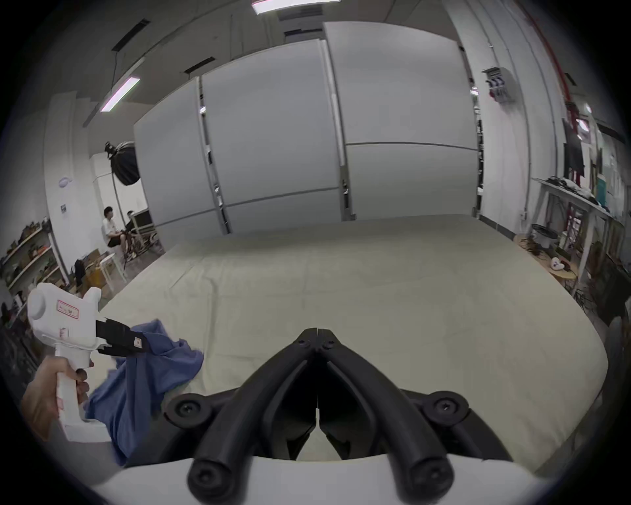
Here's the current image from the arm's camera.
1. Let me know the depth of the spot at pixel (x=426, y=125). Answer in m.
1.010 metres from the camera.
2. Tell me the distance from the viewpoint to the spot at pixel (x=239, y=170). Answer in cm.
It's 129.0 centimetres away.
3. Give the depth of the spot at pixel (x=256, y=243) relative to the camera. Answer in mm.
It's roughly 889 millimetres from the lens.
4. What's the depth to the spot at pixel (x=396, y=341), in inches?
Looks like 13.0 inches.
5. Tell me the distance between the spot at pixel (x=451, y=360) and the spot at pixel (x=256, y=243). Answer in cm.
I'd say 87.3 centimetres.
